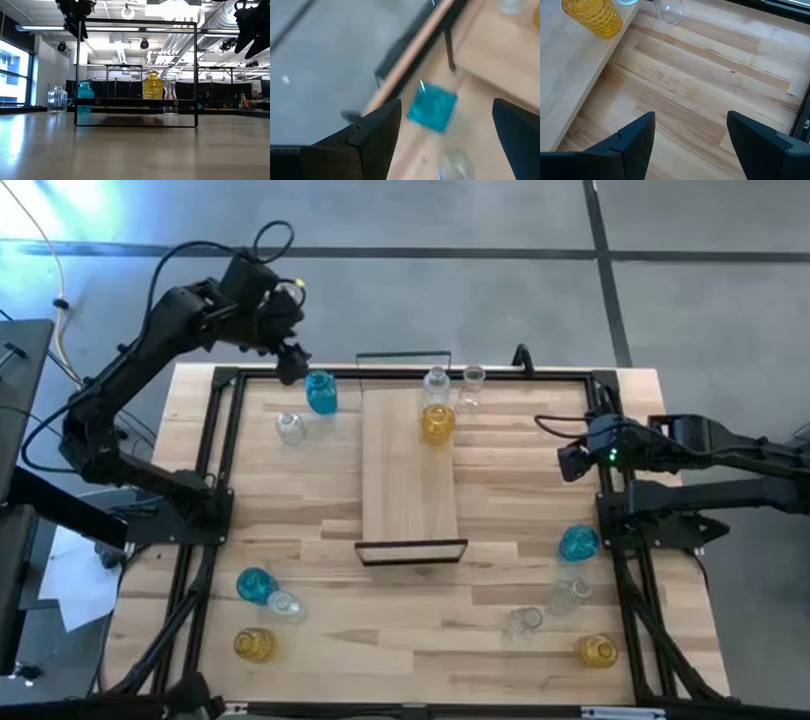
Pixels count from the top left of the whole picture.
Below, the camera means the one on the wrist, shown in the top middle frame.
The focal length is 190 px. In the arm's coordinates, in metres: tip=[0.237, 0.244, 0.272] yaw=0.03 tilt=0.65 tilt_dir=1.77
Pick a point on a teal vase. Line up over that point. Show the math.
Teal vase: at (432, 107)
Going straight down, the gripper lands at: (456, 124)
Offset right in the image ≈ -0.036 m
Offset up in the image ≈ 0.024 m
Image right, in the arm's axes = (cos(yaw), sin(yaw)) = (cos(0.03), sin(0.03)) = (1.000, 0.030)
Image up, in the arm's axes = (-sin(yaw), cos(yaw)) = (-0.030, 1.000)
Move = offset right * image right + offset up * image up = -0.036 * (1.000, 0.030) + 0.024 * (-0.030, 1.000) = (-0.037, 0.023) m
Goal = tip + move = (0.237, 0.244) + (-0.037, 0.023) = (0.200, 0.267) m
Distance to move = sqrt((-0.037)^2 + 0.023^2) = 0.044 m
Lined up before the move (within 0.02 m)? 0.044 >= 0.02, so no
